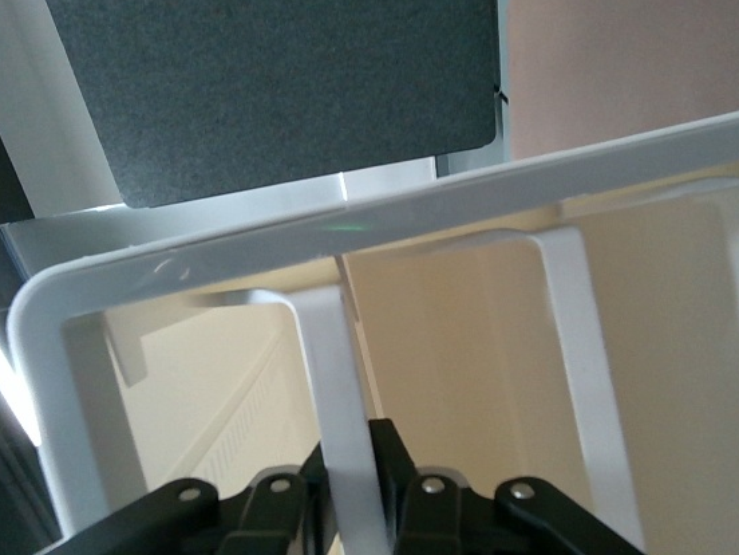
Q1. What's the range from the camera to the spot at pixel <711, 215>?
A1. 15.6 centimeters

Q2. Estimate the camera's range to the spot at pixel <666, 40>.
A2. 30.3 centimeters

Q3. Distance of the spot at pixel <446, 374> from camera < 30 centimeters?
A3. yes

